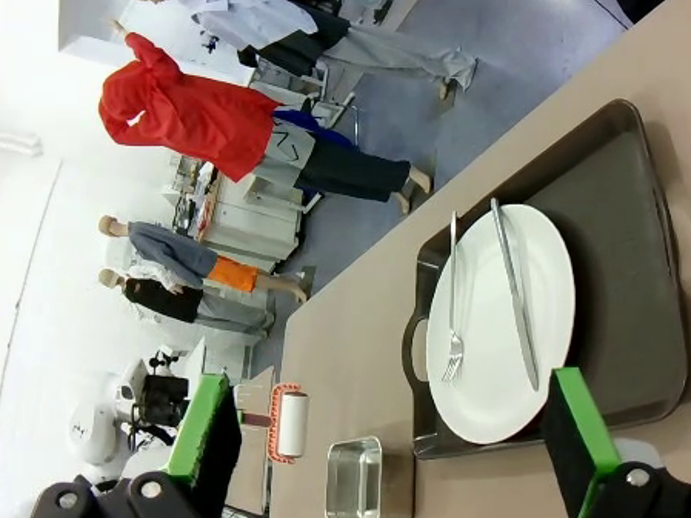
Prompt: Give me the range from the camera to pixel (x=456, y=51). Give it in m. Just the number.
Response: 2.5

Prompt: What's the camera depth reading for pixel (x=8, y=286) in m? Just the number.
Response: 4.6

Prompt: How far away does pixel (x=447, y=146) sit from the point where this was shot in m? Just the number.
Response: 2.6

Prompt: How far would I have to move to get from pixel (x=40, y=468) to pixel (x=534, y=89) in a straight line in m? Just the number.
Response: 4.8

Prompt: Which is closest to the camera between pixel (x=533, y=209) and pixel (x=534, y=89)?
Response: pixel (x=533, y=209)

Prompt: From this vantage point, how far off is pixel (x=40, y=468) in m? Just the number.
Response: 4.2

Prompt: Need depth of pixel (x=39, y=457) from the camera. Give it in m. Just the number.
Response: 4.2

